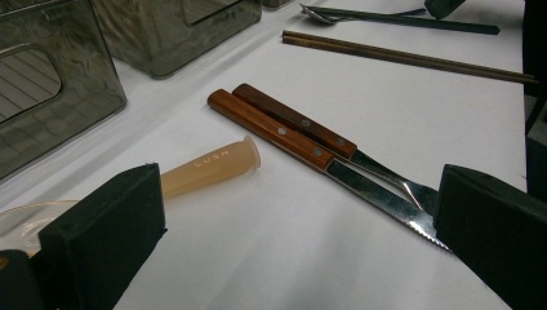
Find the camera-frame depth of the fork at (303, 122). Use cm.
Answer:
roughly 19.2 centimeters
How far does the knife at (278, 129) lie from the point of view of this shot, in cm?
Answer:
roughly 18.5 centimeters
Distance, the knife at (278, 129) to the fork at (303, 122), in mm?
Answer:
roughly 20 millimeters
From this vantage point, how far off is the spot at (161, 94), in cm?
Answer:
roughly 21.4 centimeters
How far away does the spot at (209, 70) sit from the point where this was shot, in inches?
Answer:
roughly 9.4 inches
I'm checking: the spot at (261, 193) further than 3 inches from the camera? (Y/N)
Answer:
Y
